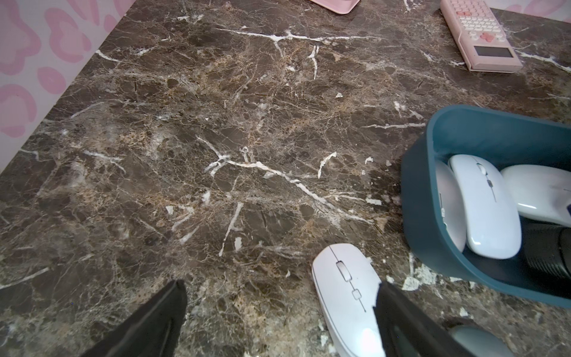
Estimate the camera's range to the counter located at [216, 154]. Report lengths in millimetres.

243 millimetres.

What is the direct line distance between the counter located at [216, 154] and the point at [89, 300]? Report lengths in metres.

0.175 metres.

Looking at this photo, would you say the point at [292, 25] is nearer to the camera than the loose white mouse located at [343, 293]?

No.

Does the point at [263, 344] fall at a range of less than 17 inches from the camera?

Yes.

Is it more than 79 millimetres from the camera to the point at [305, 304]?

Yes.

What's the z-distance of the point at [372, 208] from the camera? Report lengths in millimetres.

227 millimetres.

